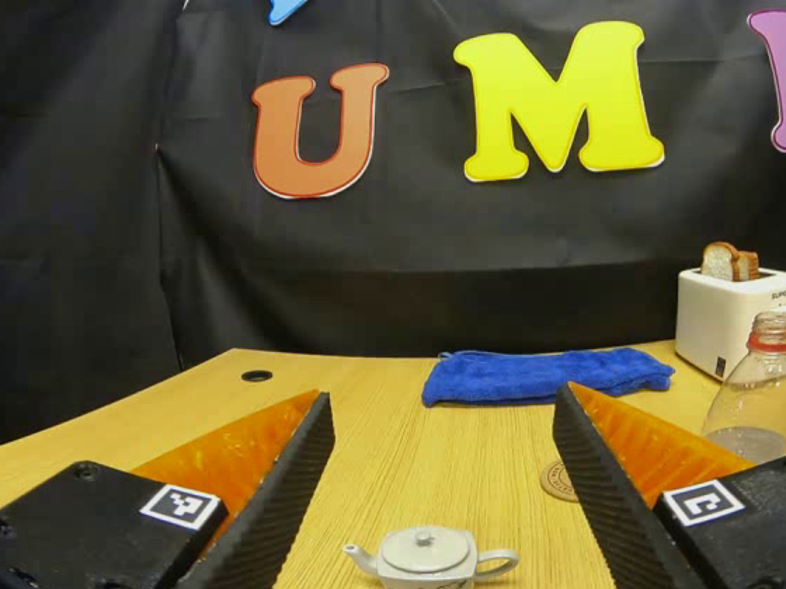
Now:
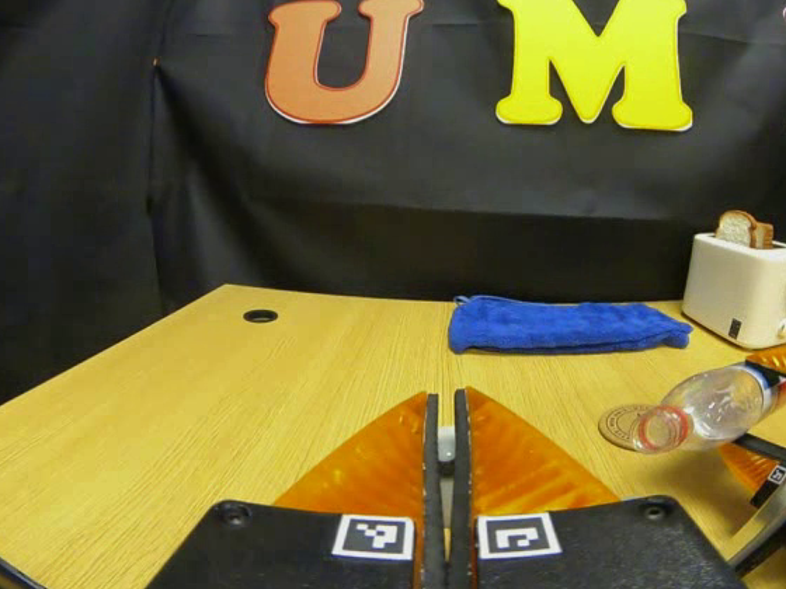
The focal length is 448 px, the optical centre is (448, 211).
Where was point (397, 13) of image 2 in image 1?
[365, 83]
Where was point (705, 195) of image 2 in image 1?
[686, 230]
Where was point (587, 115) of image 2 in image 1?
[554, 164]
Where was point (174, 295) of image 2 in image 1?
[191, 360]
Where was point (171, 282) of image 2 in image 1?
[189, 349]
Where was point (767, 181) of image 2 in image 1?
[753, 205]
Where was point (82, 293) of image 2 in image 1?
[105, 357]
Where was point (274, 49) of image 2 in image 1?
[259, 129]
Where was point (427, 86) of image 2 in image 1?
[397, 153]
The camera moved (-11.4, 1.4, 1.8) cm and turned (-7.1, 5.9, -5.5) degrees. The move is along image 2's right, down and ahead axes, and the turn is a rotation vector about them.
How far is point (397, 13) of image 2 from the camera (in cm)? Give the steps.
Match in image 1: (365, 83)
Lens distortion: too large to triangulate
Depth by eye ≈ 71.9 cm
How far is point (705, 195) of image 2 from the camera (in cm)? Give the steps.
Match in image 1: (686, 230)
Lens distortion: too large to triangulate
Depth by eye ≈ 64.6 cm
